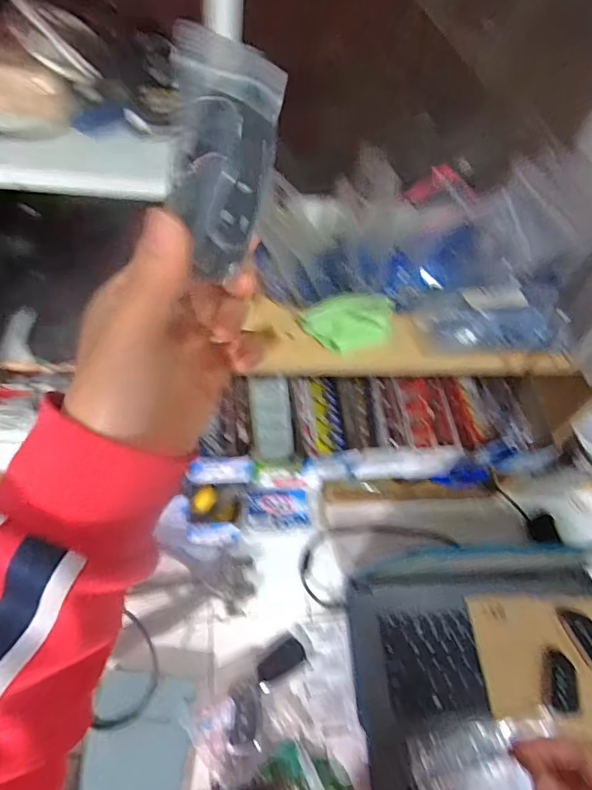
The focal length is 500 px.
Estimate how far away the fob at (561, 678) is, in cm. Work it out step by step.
Endpoints: (563, 654), (563, 713)
Actual size ≈ 6.8 cm
Apparent size = 713 − 654 = 59 px
Depth = focal length × actual size ÷ apparent size = 500 × 6.8 ÷ 59 = 57.6 cm
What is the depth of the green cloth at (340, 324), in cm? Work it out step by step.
Endpoints: (302, 330), (393, 306)
Actual size ≈ 8.9 cm
Apparent size = √((393 − 302)² + (330 − 306)²) = 94 px
Depth = focal length × actual size ÷ apparent size = 500 × 8.9 ÷ 94 = 47.3 cm
